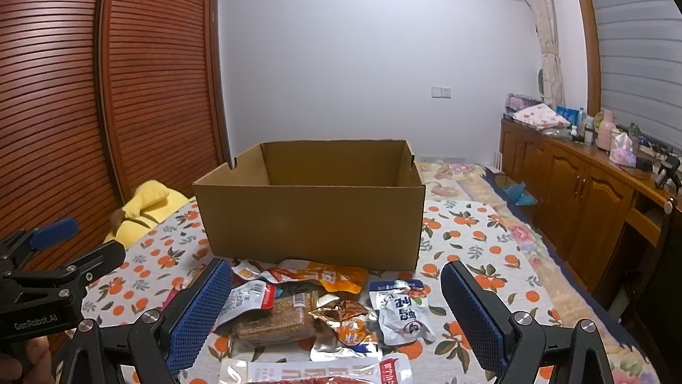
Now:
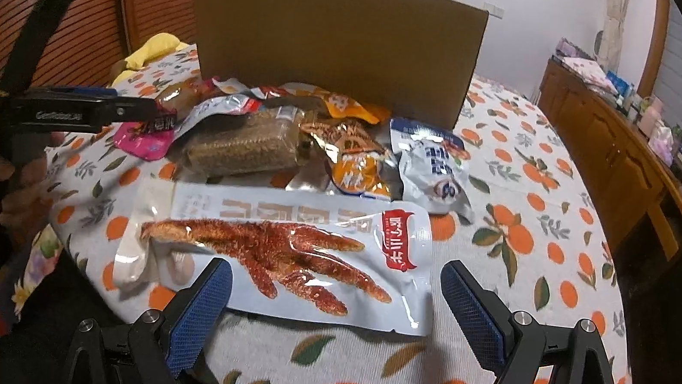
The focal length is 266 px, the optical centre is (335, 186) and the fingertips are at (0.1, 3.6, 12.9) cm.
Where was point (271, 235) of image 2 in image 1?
out of view
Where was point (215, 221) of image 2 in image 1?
[281, 381]
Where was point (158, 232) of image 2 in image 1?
out of view
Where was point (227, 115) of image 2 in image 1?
[261, 309]
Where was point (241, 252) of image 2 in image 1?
out of view
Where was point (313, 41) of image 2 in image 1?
[300, 230]
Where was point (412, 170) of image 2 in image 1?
[387, 320]
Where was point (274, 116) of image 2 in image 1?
[292, 304]
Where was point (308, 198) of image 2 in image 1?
[333, 363]
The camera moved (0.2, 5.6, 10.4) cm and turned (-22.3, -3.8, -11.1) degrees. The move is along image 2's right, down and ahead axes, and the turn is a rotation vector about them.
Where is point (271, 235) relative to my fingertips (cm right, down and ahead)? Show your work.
Match in image 1: out of view, so can't triangulate
Depth by eye ≈ 12.3 cm
Right of the camera = (x - centre x) × depth / focal length = (271 - 335) × 12.3 / 266 = -3.0 cm
Down from the camera = (y - centre y) × depth / focal length = (235 - 186) × 12.3 / 266 = 2.3 cm
Offset = (right, down, depth) - fingertips = (-3.0, 2.3, 12.3) - (0.1, 3.6, 12.9) = (-3.1, -1.3, -0.6) cm
Between the fingers? maybe
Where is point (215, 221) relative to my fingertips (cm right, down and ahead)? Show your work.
Match in image 1: (281, 381)
Lens distortion: too large to triangulate
Depth by eye ≈ 12.5 cm
Right of the camera ≈ -6.2 cm
Down from the camera ≈ 1.8 cm
Offset = (right, down, depth) - fingertips = (-6.2, 1.8, 12.5) - (0.1, 3.6, 12.9) = (-6.3, -1.8, -0.4) cm
Between the fingers? no
